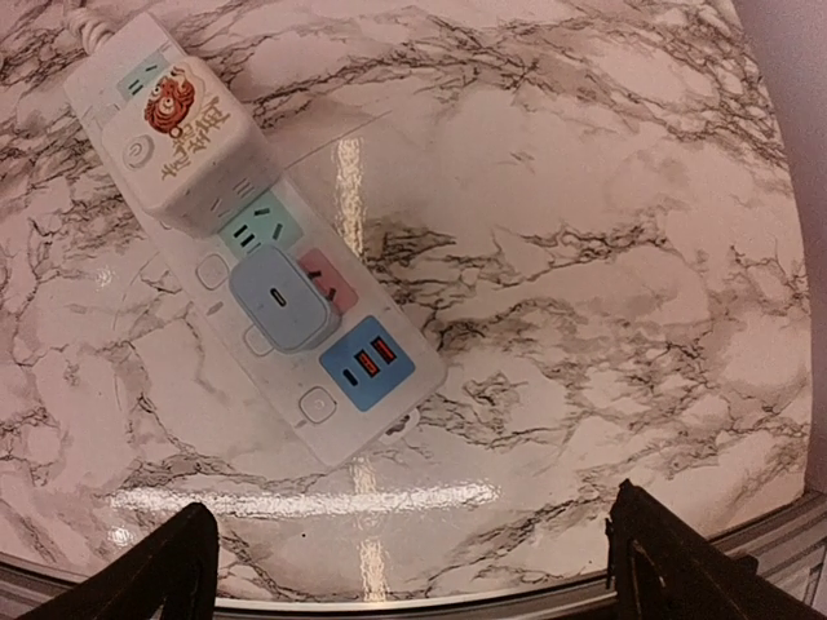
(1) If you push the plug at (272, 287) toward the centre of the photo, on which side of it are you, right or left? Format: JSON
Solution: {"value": "left"}
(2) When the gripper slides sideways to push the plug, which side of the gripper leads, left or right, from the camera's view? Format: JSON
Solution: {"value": "left"}
